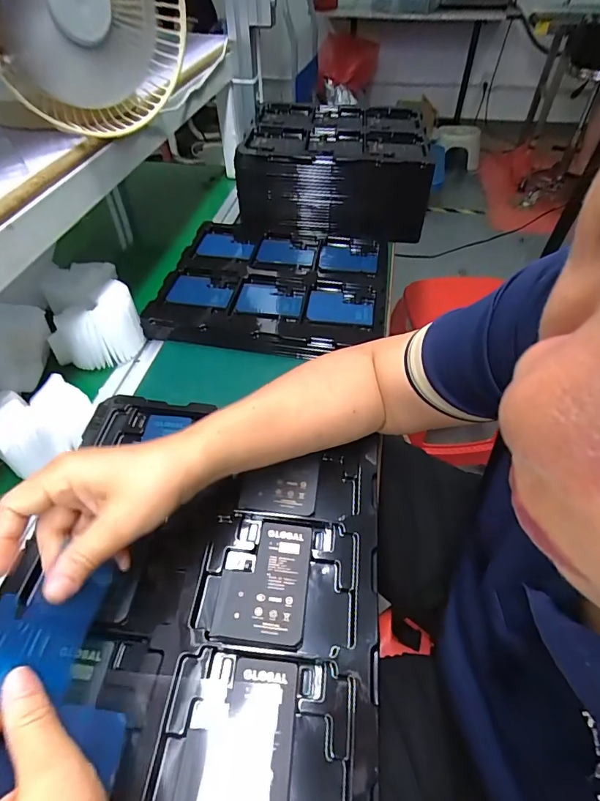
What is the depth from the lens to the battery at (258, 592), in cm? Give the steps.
Edges: (273, 522), (254, 644)
Real span across the line of sight: about 9.6 cm
Apparent span = sqrt((273 - 254)^2 + (644 - 522)^2) = 123 px
Focal length: about 420 px
Depth = focal length * real span / apparent span = 420 * 9.6 / 123 = 32.8 cm
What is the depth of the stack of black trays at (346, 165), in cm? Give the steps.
Edges: (234, 172), (433, 172)
Real span across the line of sight: about 35.2 cm
Apparent span = 433 - 234 = 199 px
Depth = focal length * real span / apparent span = 420 * 35.2 / 199 = 74.3 cm
